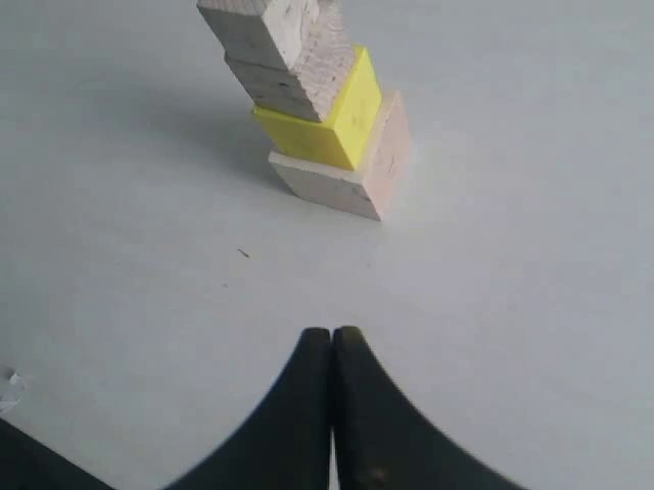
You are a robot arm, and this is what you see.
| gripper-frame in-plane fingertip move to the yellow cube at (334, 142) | right: 0.7cm, up: 1.1cm |
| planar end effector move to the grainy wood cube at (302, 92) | left: 1.2cm, up: 4.5cm |
